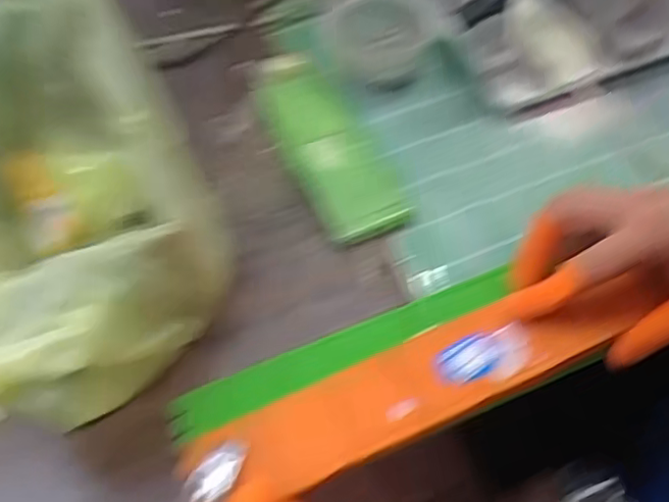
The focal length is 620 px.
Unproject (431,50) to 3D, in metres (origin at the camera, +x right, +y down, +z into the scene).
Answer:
(0.085, -0.175, 0.537)

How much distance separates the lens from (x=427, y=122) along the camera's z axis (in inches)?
20.00

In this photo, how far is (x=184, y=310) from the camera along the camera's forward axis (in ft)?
1.27

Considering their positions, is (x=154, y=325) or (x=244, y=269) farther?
(x=244, y=269)

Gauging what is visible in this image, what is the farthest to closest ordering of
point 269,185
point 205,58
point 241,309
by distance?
1. point 205,58
2. point 269,185
3. point 241,309

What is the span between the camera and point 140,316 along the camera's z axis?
1.152ft

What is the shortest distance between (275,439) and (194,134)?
0.27 m

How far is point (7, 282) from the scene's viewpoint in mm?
328

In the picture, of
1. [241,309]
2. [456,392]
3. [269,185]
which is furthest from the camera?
[269,185]

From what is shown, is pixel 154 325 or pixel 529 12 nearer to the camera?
pixel 154 325

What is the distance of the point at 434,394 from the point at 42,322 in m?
0.21

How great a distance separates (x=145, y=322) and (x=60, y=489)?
111mm

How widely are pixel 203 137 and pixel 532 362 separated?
31.3 cm

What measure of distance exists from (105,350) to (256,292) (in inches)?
4.91

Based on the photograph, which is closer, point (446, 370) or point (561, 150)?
point (446, 370)

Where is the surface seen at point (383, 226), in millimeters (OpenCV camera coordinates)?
(36, -18, 451)

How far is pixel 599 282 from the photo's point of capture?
0.36 m

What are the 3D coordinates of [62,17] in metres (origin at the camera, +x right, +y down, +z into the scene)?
(-0.200, -0.172, 0.454)

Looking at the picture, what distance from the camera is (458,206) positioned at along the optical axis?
1.509ft

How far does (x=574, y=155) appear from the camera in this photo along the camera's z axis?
484mm

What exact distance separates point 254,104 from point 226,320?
0.21 metres

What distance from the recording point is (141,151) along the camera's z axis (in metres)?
0.42

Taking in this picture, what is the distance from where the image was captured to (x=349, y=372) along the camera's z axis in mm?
365
